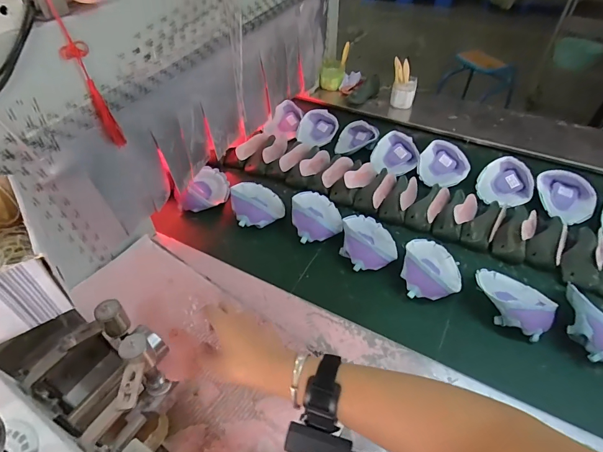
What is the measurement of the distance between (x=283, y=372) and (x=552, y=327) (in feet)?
1.92

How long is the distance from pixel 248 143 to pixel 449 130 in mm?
725

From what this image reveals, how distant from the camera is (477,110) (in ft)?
4.26

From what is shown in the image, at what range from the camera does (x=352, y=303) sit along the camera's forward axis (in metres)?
0.74

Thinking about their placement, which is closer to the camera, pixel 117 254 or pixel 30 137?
pixel 30 137

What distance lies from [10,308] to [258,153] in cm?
78.0

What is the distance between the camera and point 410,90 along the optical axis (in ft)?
4.19

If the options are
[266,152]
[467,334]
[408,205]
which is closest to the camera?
[467,334]

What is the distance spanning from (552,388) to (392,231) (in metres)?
0.44

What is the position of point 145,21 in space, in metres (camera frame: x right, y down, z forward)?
(-0.286, -0.376, 0.657)

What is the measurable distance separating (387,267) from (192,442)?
0.51 m

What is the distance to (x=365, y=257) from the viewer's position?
2.603ft

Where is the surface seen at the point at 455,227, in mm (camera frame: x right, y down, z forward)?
(374, 4, 865)

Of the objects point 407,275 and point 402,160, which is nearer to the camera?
point 407,275

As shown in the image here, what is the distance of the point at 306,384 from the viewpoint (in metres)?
0.38

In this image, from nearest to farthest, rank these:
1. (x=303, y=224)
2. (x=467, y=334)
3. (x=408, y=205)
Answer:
(x=467, y=334) < (x=303, y=224) < (x=408, y=205)

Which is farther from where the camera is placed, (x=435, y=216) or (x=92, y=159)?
(x=435, y=216)

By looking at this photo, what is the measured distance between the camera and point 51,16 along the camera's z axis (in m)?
0.53

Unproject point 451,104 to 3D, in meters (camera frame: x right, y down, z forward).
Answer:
(0.563, -0.456, 1.340)

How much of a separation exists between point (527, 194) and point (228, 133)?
0.86m

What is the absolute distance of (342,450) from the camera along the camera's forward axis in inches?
14.75

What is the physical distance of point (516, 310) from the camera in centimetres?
68.5

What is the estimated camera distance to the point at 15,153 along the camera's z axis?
0.54 m
